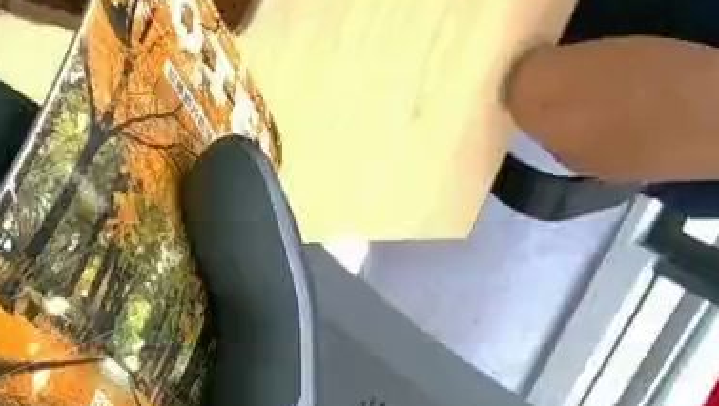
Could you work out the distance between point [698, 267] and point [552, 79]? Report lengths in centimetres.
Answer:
A straight line from point [698, 267] to point [552, 79] would be 291.7 centimetres long.
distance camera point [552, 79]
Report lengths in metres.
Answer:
The depth of point [552, 79] is 0.594 metres.
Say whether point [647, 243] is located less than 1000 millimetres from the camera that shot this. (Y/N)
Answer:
N
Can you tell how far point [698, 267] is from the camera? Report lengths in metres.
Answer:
From where the picture was taken, point [698, 267] is about 3.264 metres away.
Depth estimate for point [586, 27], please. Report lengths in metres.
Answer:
Measured from the camera, point [586, 27] is 0.716 metres away.
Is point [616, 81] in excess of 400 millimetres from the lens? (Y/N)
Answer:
Y
